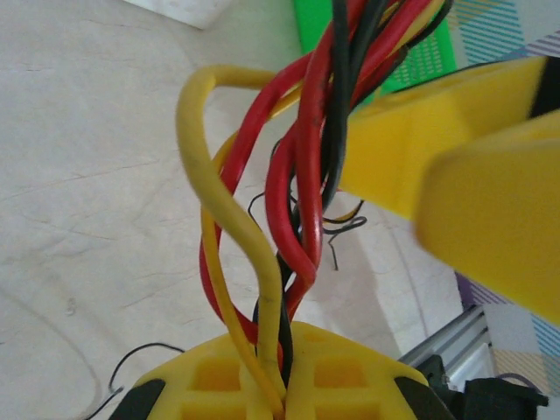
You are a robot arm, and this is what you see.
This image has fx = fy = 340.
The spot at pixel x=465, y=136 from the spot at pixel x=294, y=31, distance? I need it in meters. 0.404 m
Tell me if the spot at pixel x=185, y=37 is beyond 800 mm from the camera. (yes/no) no
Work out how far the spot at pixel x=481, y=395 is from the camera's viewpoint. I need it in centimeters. 36.4 cm
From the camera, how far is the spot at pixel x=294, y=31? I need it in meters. 0.434 m
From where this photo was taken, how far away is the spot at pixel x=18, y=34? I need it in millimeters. 236 mm
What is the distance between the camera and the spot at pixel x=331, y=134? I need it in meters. 0.059 m
